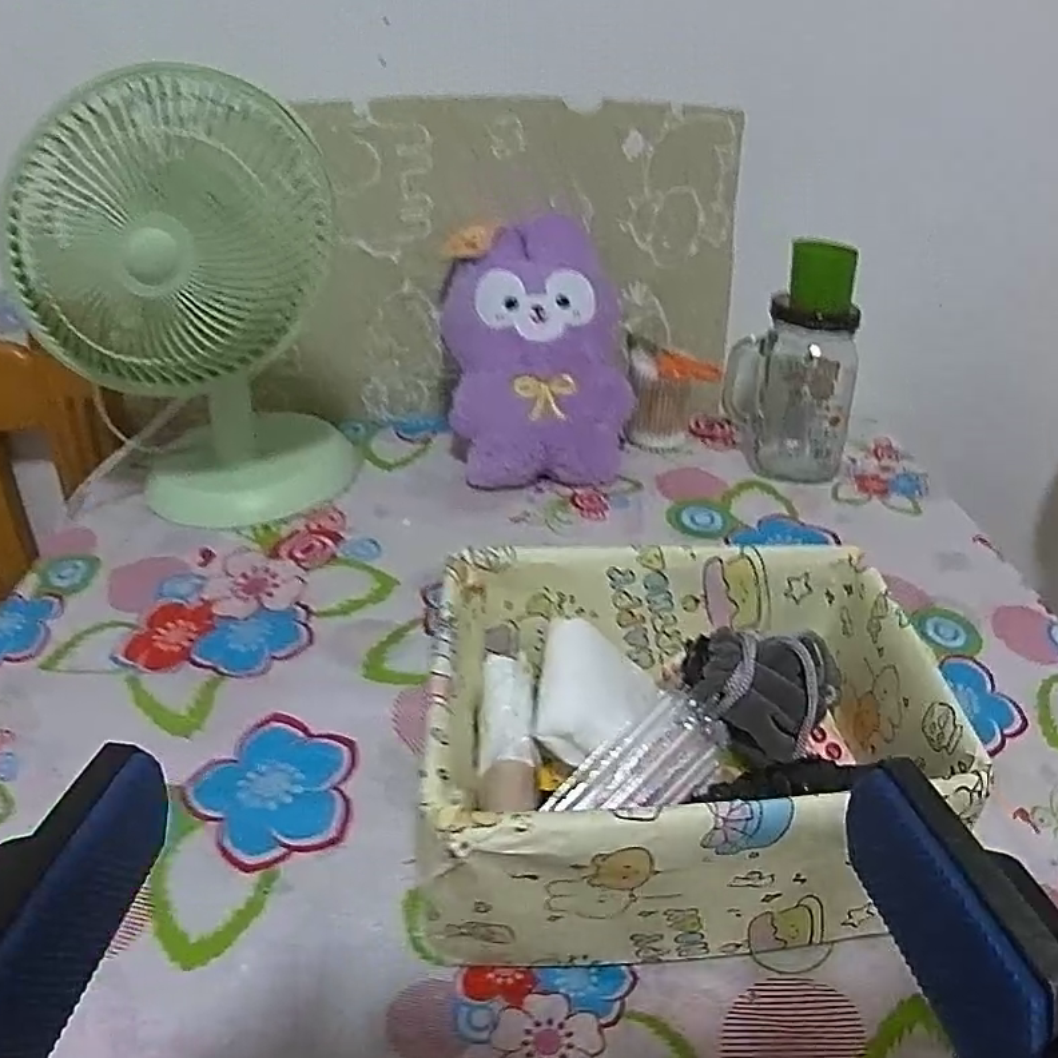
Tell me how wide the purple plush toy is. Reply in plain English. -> It measures about 5.0 inches.
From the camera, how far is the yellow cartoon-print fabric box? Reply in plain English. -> Approximately 9.7 inches.
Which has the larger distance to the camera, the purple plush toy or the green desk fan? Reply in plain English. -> The purple plush toy sits farther back.
